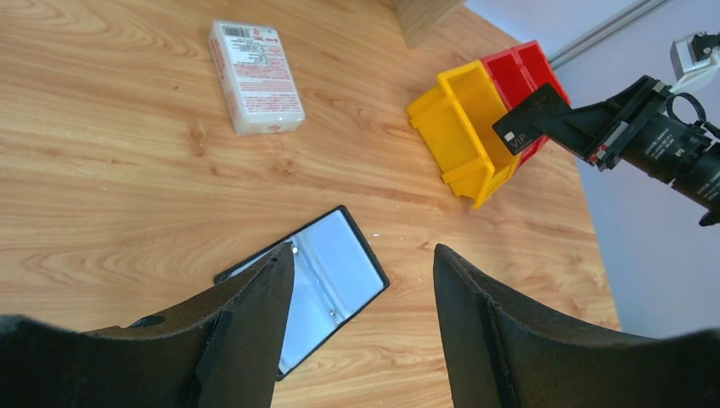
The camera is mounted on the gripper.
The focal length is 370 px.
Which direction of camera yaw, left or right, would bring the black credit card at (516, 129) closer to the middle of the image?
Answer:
Right
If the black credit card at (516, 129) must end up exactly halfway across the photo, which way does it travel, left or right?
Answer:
Left
